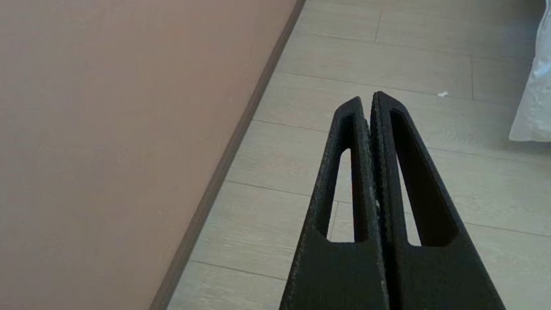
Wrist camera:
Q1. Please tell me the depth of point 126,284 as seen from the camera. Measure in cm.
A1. 69.8

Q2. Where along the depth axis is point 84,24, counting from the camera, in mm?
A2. 502

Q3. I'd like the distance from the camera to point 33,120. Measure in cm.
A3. 46.2

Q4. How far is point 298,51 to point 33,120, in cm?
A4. 94.0

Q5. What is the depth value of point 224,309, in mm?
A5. 830

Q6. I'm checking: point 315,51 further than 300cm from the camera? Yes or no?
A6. no

